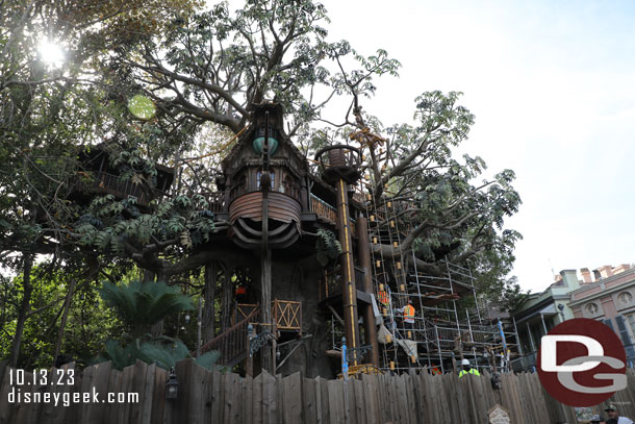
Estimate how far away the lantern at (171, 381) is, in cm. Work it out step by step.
Edges: (172, 366), (172, 400)
Actual size ~ 40.9 cm
Apparent size = 400 - 366 = 34 px
Focal length ~ 410 px
Distance = focal length * actual size / apparent size = 410 * 40.9 / 34 = 493.2 cm
